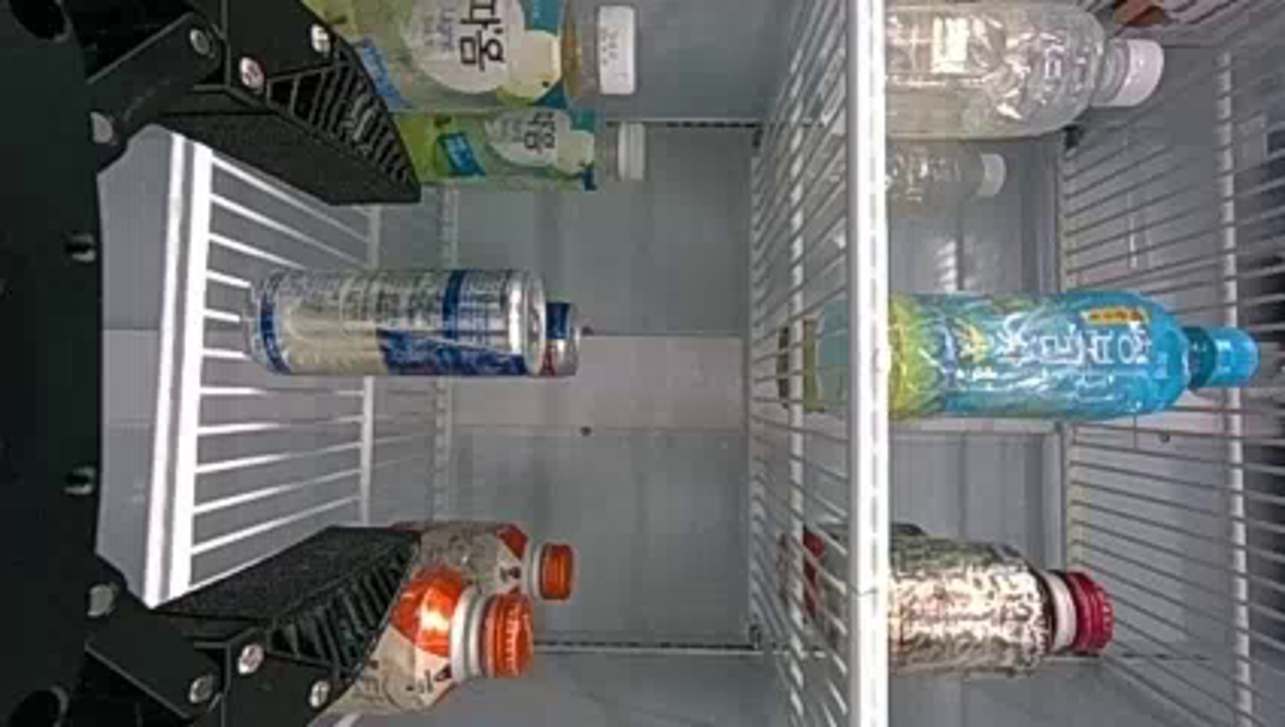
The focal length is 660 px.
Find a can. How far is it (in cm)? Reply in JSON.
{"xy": [386, 322], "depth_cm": 30.7}
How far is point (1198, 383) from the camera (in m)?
0.324
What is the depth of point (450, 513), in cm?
60.4
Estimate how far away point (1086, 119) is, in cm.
55.8
